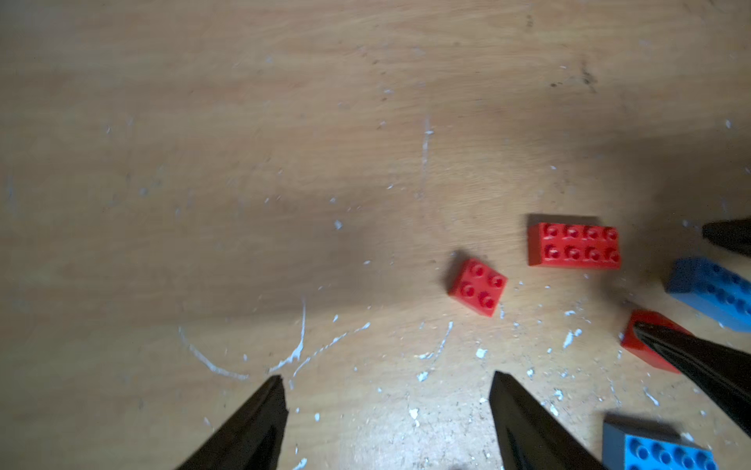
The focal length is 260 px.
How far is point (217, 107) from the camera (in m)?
0.233
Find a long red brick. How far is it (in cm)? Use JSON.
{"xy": [574, 246], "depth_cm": 20.7}
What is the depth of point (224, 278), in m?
0.208
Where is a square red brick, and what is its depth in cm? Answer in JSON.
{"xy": [479, 287], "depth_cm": 19.9}
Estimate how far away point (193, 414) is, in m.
0.192
